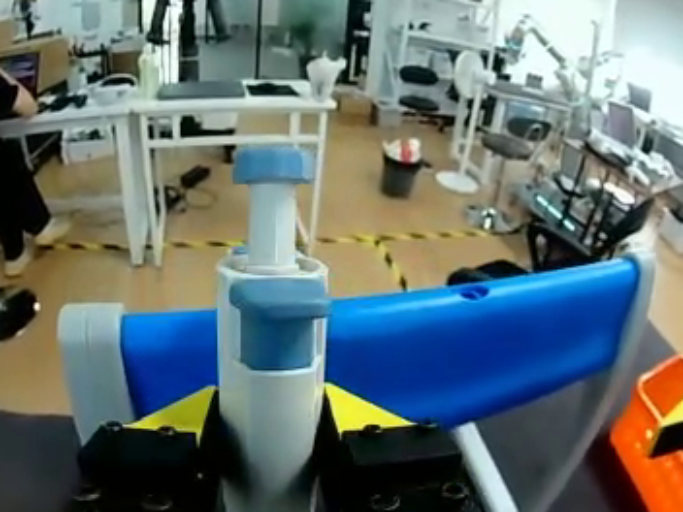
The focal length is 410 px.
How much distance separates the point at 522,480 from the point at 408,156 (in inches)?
90.24

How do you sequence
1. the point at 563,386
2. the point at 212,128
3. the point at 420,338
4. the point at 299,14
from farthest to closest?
the point at 299,14
the point at 212,128
the point at 563,386
the point at 420,338

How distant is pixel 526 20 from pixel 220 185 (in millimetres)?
2259

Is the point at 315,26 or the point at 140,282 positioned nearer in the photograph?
the point at 140,282

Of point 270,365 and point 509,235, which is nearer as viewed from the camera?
point 270,365

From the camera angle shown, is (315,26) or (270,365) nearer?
(270,365)

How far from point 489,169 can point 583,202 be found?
88.7cm

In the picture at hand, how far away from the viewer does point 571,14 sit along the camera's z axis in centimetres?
434.8

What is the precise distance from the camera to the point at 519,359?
0.174 metres

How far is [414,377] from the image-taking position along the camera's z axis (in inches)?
6.11

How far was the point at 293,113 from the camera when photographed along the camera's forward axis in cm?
149.8

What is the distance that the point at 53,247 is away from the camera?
5.567 ft

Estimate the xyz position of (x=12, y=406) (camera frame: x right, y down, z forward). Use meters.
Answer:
(-1.072, 0.539, 0.991)

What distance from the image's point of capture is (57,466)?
281 millimetres

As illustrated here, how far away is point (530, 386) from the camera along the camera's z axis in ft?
0.606

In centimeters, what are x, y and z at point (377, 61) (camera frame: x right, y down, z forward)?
(49.3, -226.4, 445.7)

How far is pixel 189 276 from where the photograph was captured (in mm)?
1731

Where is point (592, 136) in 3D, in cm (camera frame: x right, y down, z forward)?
(119.4, -51.9, 160.2)

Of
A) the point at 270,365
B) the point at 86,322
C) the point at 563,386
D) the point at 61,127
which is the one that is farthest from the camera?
the point at 61,127

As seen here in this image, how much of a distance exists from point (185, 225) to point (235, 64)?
3879 millimetres

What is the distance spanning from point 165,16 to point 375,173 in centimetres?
191.5

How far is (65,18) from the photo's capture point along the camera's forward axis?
381.0 centimetres

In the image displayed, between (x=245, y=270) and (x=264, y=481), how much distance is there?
0.053 m
